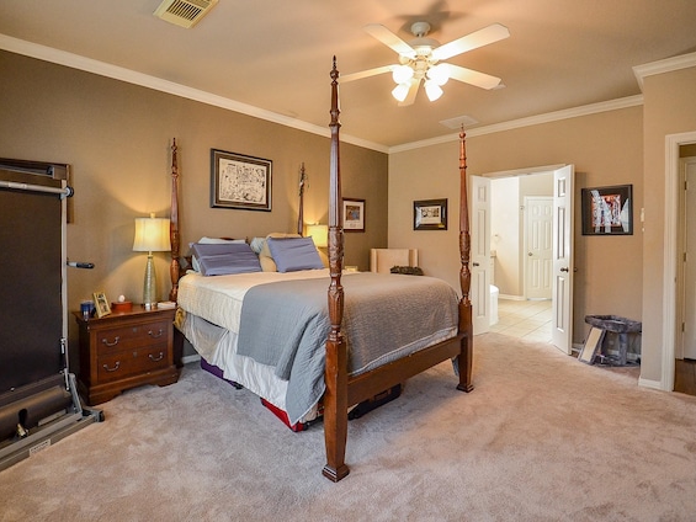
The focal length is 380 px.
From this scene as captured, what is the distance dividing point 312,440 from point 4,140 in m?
3.13

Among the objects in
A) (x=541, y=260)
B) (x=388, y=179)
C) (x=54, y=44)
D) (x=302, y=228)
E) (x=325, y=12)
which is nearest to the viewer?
(x=325, y=12)

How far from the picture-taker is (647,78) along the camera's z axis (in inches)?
125

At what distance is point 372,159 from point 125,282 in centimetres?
386

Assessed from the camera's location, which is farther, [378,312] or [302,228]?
[302,228]

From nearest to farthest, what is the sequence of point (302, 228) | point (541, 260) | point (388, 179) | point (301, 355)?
1. point (301, 355)
2. point (302, 228)
3. point (388, 179)
4. point (541, 260)

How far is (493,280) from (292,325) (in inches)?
274

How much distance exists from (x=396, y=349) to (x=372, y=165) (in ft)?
13.0

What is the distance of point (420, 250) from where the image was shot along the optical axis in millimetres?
5795

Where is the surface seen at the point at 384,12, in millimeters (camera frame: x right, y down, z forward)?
(243, -1626, 2470)

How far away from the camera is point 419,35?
268cm

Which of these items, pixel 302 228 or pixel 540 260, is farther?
pixel 540 260

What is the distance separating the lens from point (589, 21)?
8.32 feet

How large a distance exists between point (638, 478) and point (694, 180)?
11.1ft

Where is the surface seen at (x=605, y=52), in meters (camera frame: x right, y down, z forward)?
(2.03, -1.64, 2.96)

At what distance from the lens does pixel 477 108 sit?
168 inches

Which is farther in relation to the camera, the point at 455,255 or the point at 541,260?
the point at 541,260

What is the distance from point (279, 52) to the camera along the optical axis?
3.00 metres

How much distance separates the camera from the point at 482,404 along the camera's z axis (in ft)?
9.32

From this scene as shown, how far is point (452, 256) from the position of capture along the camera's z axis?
17.9ft

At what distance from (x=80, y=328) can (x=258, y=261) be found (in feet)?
5.05

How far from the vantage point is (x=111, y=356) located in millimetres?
2920

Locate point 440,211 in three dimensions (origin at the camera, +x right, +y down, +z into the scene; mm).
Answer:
(1357, -731, 5520)
